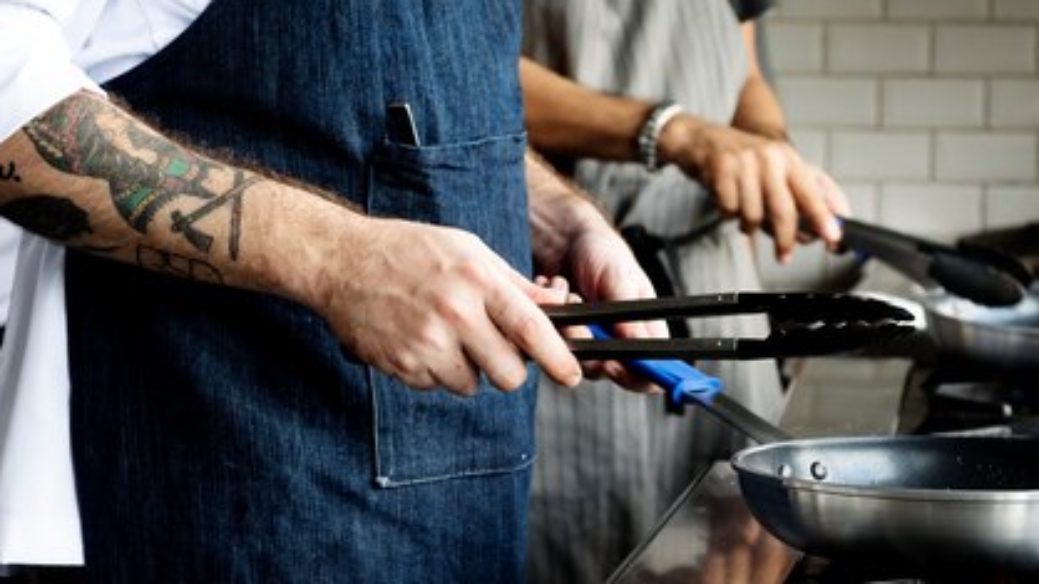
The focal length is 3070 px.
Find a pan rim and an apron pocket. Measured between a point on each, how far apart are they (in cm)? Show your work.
Pan rim: pixel (980, 495), depth ≈ 156.1 cm
Apron pocket: pixel (498, 224), depth ≈ 191.0 cm
Difference in the image plane ≈ 29.6 cm
Depth difference = 191.0 − 156.1 = 34.9 cm
Total distance = √(difference in the image plane² + depth difference²) = √(29.6² + 34.9²) = 45.8 cm
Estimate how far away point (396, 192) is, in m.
1.836
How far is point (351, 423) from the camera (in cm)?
183.7
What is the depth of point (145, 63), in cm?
182.5
